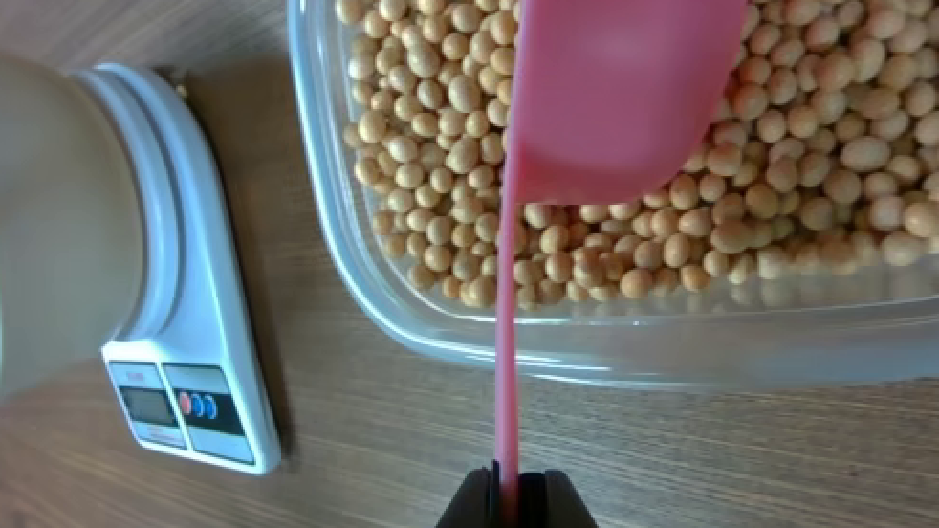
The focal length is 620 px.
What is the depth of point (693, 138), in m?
0.12
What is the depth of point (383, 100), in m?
0.14
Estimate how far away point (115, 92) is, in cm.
28.6
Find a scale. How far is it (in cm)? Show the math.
Position in the image: (178, 356)
Endpoints: (115, 63), (204, 461)
Span in the image = √((204 - 115)² + (461 - 63)²) = 408 px
Real span ≈ 21.5 cm
Depth = focal length · real span / span in the image = 620 · 21.5 / 408 = 32.7 cm
